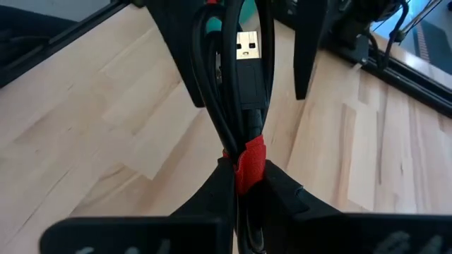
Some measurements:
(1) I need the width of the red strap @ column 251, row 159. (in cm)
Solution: roughly 1.0 cm
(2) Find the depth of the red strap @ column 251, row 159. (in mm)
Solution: Estimated at 88 mm.
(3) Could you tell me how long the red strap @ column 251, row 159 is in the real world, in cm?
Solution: Best guess, 2.1 cm.
